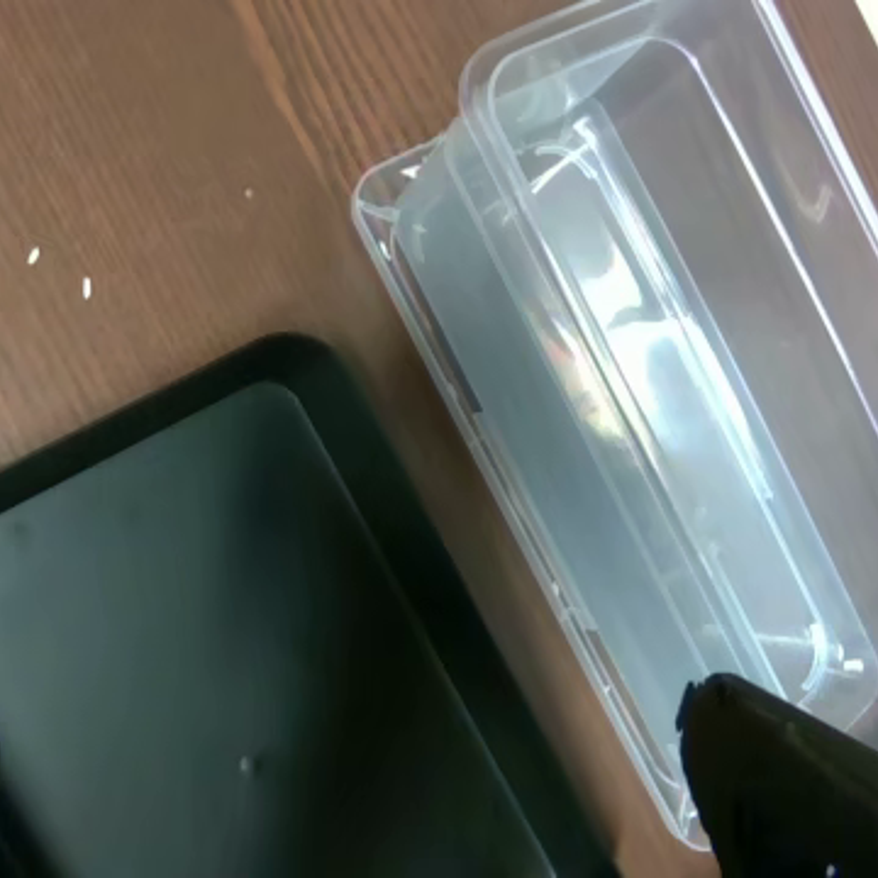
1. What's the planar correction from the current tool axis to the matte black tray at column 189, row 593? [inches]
Shift 2.1 in to the left and 4.2 in down.
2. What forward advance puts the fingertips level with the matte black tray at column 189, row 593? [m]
Roughly 0.167 m ahead of the tips.
